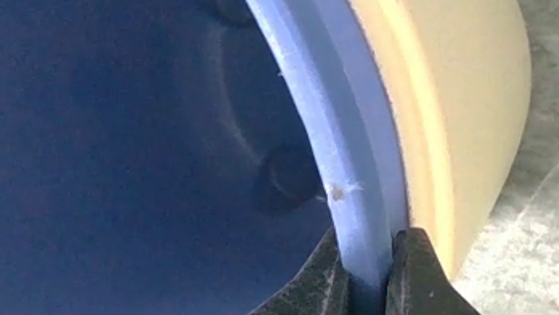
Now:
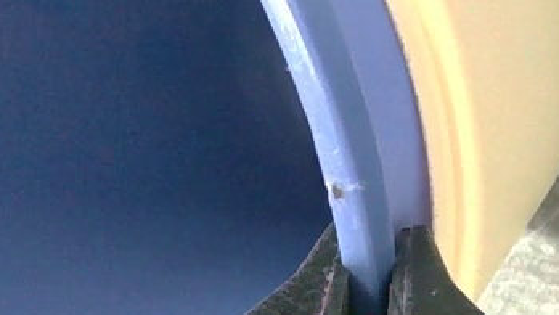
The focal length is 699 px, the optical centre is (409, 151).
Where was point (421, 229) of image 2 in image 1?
moved
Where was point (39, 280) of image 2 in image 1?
out of view
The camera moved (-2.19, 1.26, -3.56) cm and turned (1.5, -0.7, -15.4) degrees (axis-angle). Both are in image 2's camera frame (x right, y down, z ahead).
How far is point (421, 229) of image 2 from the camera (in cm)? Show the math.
Same point in image 1: it moved, so can't triangulate
Depth ≈ 12.6 cm
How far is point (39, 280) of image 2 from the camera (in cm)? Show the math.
Same point in image 1: out of view, so can't triangulate
Depth ≈ 26.2 cm
